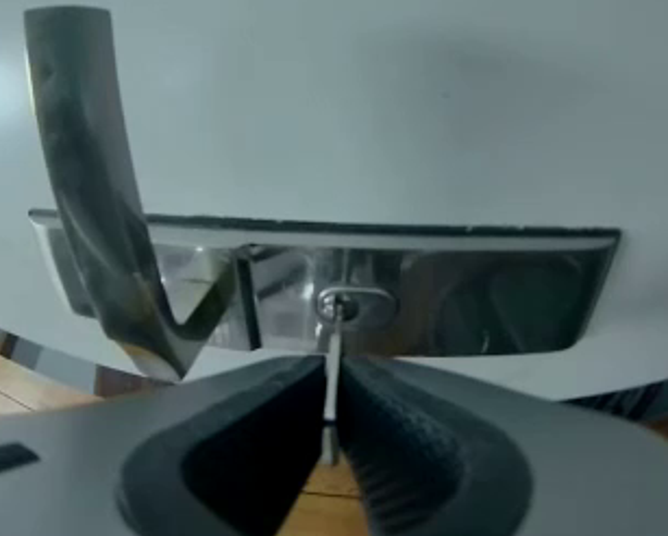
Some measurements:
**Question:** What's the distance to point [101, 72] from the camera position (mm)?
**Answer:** 83 millimetres

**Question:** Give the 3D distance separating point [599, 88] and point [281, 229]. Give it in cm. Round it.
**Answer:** 14 centimetres

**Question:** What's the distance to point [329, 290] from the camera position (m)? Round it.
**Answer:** 0.15 metres

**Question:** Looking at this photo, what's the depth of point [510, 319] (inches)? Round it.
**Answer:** 6 inches

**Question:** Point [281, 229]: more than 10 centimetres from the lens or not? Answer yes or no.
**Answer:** yes

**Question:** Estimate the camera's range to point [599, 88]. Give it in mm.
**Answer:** 96 millimetres

